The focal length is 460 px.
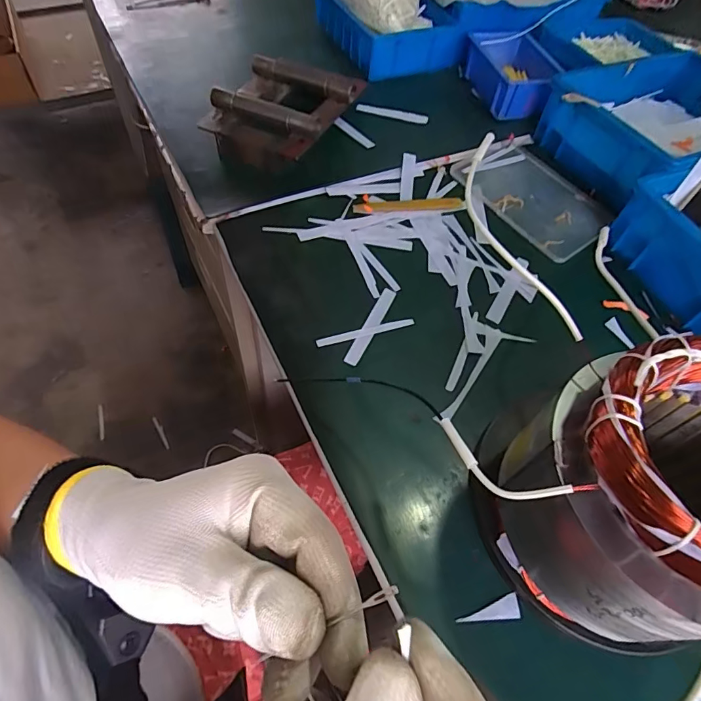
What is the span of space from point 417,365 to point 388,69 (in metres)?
0.496

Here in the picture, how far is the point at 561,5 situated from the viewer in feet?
2.294

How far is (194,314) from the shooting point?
1.345m

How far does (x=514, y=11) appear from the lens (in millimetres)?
666

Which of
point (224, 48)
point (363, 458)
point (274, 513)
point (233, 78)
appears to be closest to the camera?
point (274, 513)

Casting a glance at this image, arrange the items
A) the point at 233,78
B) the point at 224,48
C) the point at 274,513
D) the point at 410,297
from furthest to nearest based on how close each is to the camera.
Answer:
the point at 224,48, the point at 233,78, the point at 410,297, the point at 274,513

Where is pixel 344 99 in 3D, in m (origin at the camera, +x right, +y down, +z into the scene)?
(-0.007, -0.316, 0.575)

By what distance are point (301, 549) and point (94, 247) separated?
1638 millimetres

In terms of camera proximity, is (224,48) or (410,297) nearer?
(410,297)

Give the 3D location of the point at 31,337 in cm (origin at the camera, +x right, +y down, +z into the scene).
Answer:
(-91.5, -3.9, 131.5)

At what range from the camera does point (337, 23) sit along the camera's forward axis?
2.295ft

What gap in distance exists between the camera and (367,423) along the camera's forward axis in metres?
0.413

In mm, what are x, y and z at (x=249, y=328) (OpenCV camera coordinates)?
(-178, -39, 805)

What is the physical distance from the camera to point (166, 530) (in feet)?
0.575

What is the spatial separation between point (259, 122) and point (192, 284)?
2.968 feet

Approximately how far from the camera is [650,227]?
0.489 m

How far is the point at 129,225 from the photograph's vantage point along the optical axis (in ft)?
5.083

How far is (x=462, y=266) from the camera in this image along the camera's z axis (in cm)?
49.9

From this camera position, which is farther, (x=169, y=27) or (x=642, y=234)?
(x=169, y=27)

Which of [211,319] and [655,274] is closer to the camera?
[655,274]

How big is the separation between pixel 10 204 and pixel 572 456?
197.2cm

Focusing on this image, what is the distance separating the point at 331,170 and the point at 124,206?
4.374ft

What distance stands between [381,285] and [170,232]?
127.1 centimetres
